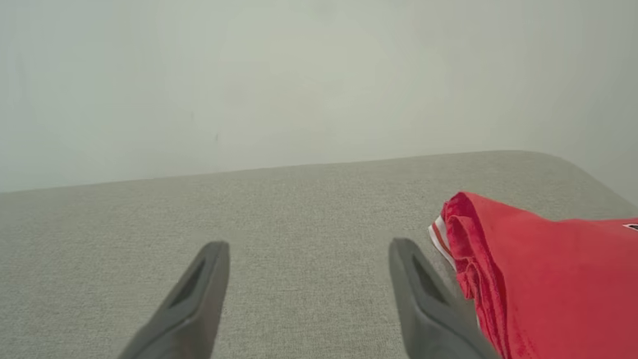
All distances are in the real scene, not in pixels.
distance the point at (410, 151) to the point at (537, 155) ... 20.0 cm
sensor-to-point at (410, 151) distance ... 68.0 cm
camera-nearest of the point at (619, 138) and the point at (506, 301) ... The point at (506, 301)
